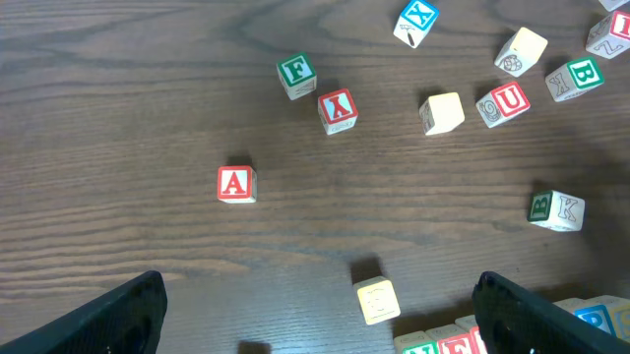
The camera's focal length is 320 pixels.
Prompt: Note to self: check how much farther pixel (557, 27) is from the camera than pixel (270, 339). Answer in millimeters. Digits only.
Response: 67

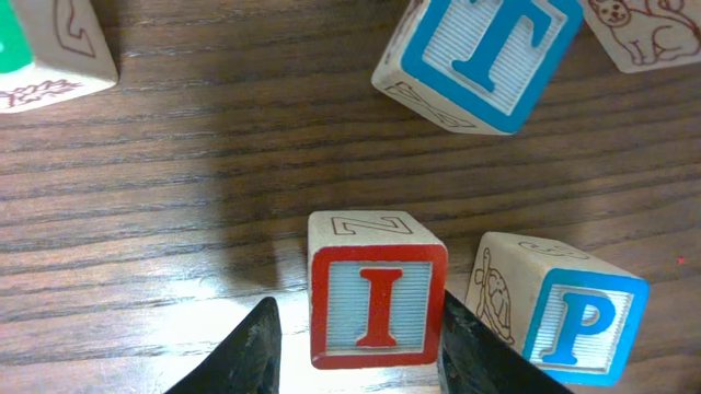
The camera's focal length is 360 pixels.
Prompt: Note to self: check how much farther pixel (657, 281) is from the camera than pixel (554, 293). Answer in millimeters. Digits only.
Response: 40

